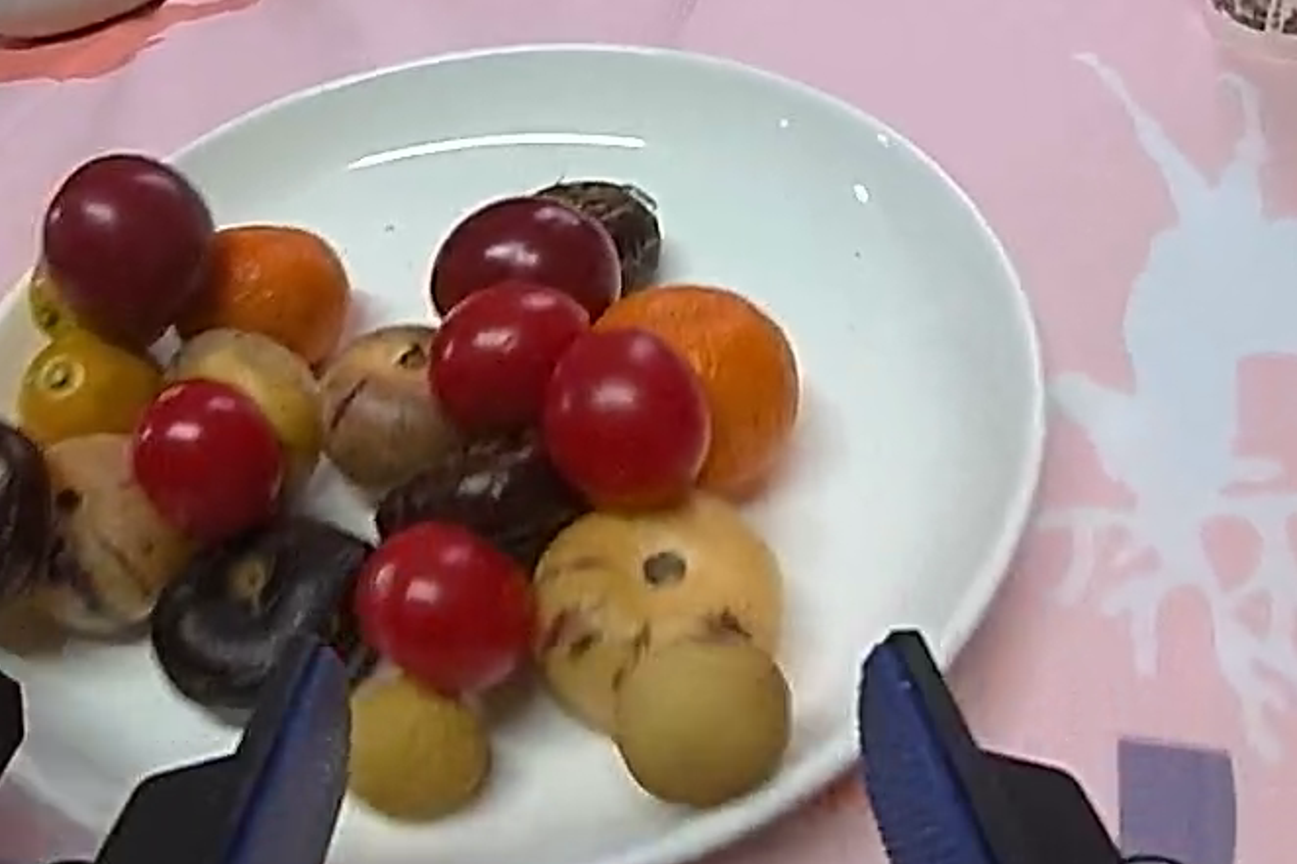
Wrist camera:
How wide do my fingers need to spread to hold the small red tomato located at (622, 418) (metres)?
0.03 metres

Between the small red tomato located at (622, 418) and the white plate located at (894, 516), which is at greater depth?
the white plate

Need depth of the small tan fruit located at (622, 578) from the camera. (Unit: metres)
0.20 metres

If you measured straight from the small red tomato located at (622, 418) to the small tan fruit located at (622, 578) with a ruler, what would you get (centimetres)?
3 centimetres

